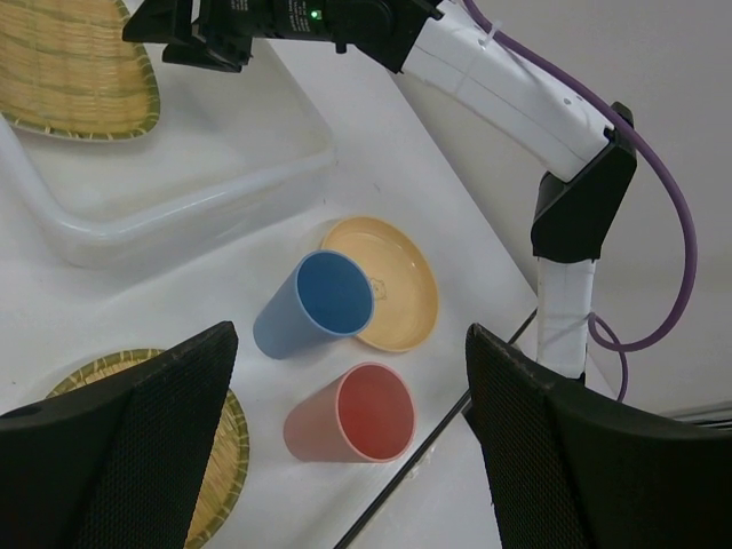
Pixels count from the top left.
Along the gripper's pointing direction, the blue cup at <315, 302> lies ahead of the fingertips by 20.5 centimeters.
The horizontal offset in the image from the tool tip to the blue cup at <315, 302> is 5.0 centimeters left.
